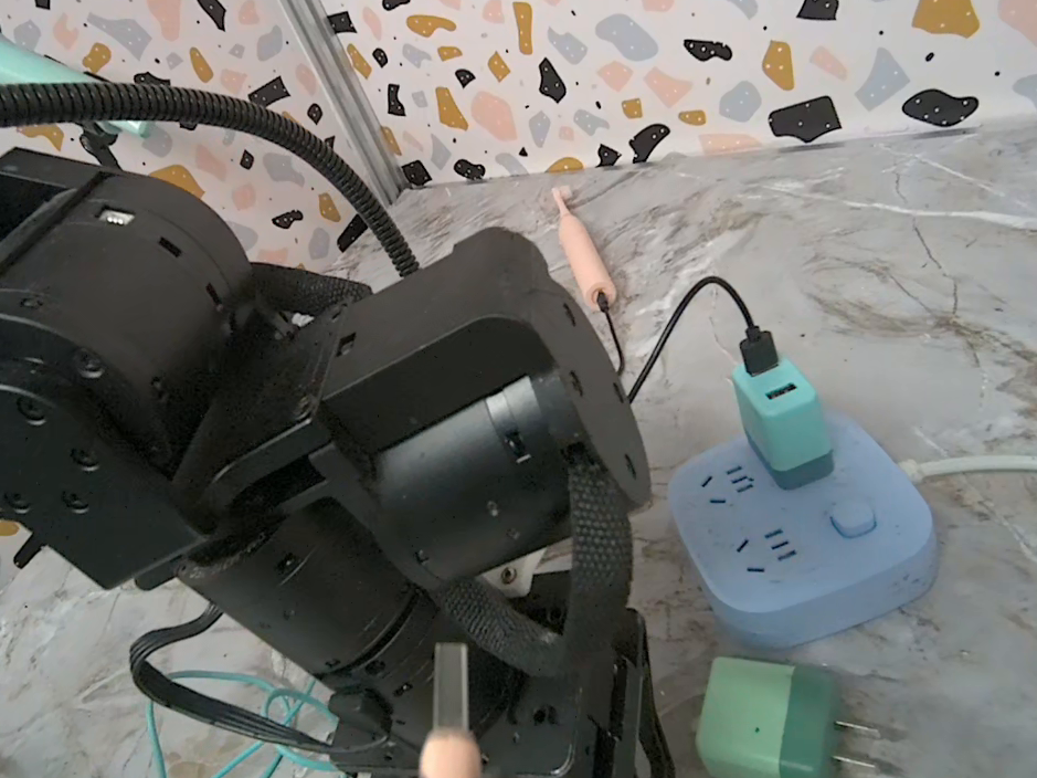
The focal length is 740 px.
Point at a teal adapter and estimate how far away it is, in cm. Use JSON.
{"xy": [780, 421], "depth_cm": 32.0}
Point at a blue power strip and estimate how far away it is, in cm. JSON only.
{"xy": [808, 536], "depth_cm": 32.2}
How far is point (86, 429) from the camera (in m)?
0.143
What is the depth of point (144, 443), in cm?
15.0
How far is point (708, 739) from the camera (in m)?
0.285
